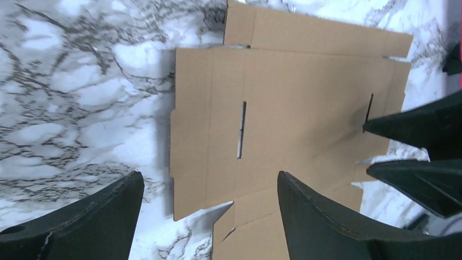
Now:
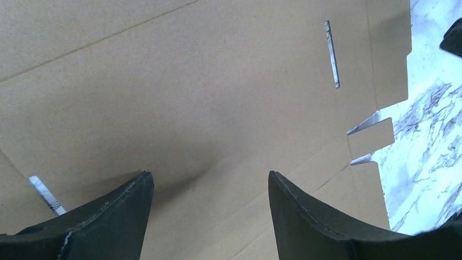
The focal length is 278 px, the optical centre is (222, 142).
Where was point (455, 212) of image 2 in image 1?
[404, 224]
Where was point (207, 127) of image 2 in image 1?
[304, 114]
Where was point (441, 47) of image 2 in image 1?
moved
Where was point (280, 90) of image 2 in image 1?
[339, 104]
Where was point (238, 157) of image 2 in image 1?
[311, 138]
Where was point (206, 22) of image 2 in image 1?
[319, 56]
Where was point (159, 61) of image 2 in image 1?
[296, 70]
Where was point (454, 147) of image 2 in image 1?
hidden
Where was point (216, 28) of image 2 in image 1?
[322, 60]
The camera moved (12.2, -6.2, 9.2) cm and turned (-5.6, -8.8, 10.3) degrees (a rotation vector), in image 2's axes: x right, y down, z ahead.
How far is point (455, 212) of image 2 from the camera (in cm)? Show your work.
In image 1: (404, 224)
Lens distortion: small
With the camera's turn undone = (404, 224) rotated by (5.6, 8.8, -10.3) degrees = (479, 163)
Parallax in y = 163 - 212 = -49 px
Pixels from centre = 163 - 142 = 21 px
Depth = (focal length * move down - pixels from centre * move ahead) / parallax = (278 * (-6.2) - 21 * 9.2) / (-49) = (-1723.6 - 193.2) / (-49) = -1916.8 / (-49) = 39.1 cm
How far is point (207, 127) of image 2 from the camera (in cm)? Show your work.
In image 1: (304, 114)
Lens distortion: small
With the camera's turn undone = (304, 114) rotated by (5.6, 8.8, -10.3) degrees = (345, 64)
Parallax in x = 345 - 207 = 138 px
Pixels from centre = 345 - 222 = 123 px
Depth = (focal length * move right - pixels from centre * move ahead) / parallax = (278 * 12.2 - 123 * 9.2) / 138 = (3391.6 - 1131.6) / 138 = 2260 / 138 = 16.4 cm
